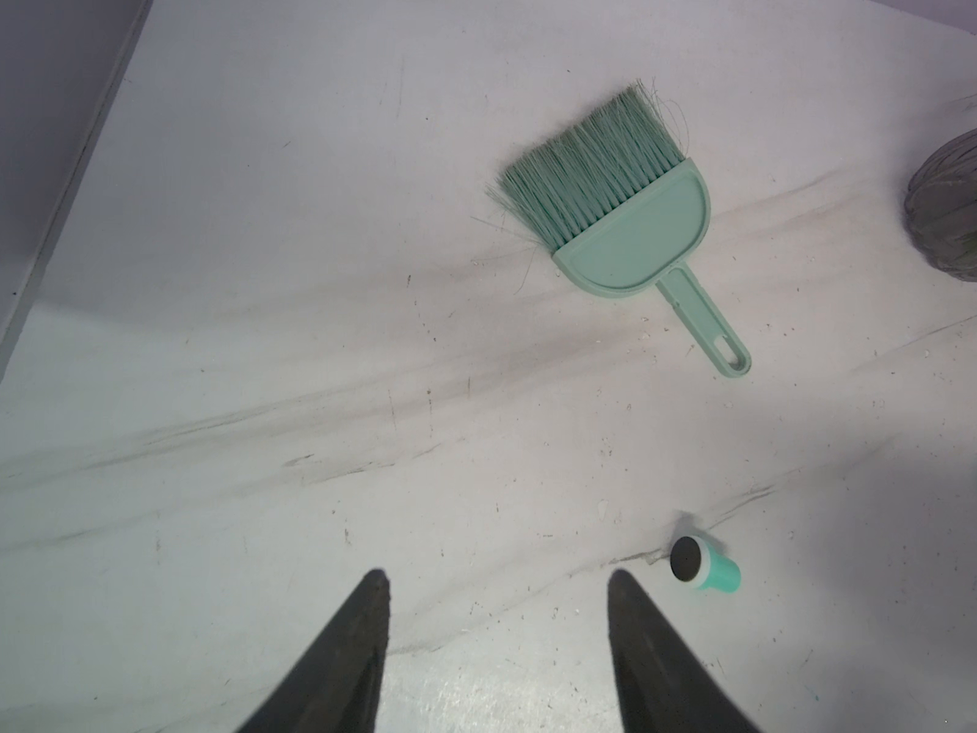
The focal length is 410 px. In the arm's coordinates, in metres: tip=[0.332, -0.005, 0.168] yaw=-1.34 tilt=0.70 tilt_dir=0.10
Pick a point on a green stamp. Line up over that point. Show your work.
Green stamp: pixel (708, 568)
Where the gripper would land: (477, 515)
Error right in the image ≈ 0.126 m
Error up in the image ≈ -0.027 m
Image right, in the arm's axes = (cos(yaw), sin(yaw)) = (cos(-1.34), sin(-1.34)) = (0.229, -0.973)
Image up, in the arm's axes = (-sin(yaw), cos(yaw)) = (0.973, 0.229)
Move = error right × image right + error up × image up = 0.126 × (0.229, -0.973) + (-0.027) × (0.973, 0.229) = (0.003, -0.129) m
New position = tip + move = (0.332, -0.005) + (0.003, -0.129) = (0.335, -0.134) m
Distance to move = √(0.003² + (-0.129)²) = 0.129 m
Lined up before moving (within 0.02 m)? 0.129 ≥ 0.02, so no
